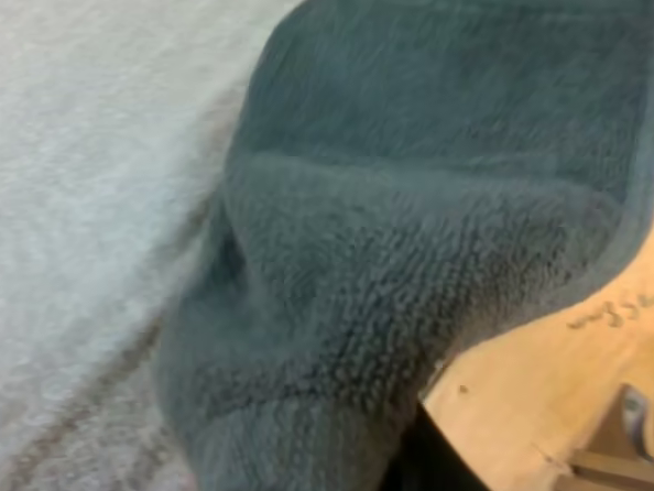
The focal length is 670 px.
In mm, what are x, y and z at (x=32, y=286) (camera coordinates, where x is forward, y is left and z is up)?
(357, 155, -22)

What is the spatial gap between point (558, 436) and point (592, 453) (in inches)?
0.95

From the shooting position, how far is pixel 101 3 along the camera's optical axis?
38.7cm

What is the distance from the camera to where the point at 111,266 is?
14.37 inches

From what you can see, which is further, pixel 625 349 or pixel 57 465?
pixel 625 349

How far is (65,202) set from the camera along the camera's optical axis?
1.205 feet

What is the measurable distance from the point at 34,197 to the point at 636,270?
353mm

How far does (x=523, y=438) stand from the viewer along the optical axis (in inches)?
15.15

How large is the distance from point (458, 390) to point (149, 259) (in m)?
0.188

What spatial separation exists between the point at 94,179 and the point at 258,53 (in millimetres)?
119

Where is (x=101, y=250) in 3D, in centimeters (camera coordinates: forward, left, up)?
(36.6, 12.2, -0.3)

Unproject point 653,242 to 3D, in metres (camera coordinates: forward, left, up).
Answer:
(0.417, -0.202, 0.002)

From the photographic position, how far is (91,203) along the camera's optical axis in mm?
369

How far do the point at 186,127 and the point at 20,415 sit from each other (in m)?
0.176

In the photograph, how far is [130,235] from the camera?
1.212ft

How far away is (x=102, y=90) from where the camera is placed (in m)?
0.380

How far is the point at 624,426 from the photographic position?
399mm

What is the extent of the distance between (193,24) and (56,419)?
23.1 cm

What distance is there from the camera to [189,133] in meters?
0.383
